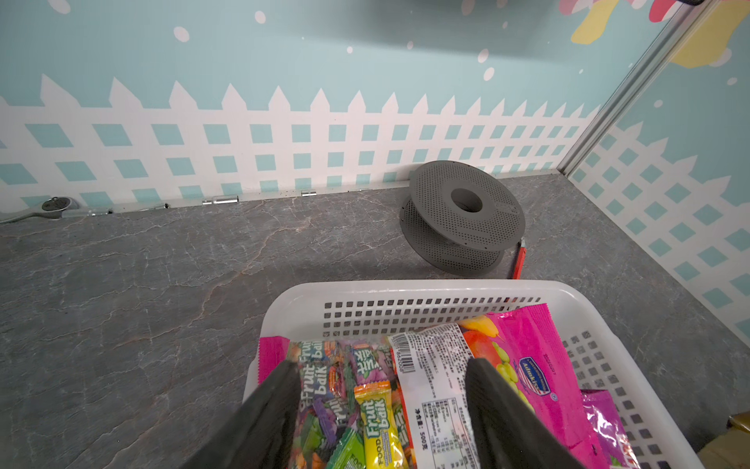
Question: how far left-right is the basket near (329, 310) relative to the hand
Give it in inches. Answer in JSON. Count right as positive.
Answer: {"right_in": -1.9}

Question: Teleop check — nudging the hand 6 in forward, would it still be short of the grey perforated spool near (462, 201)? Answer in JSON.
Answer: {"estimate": true}

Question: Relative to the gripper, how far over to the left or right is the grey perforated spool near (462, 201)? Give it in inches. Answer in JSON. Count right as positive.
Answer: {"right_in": 5.8}

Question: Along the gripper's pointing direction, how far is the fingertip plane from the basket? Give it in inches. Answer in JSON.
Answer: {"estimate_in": 5.2}

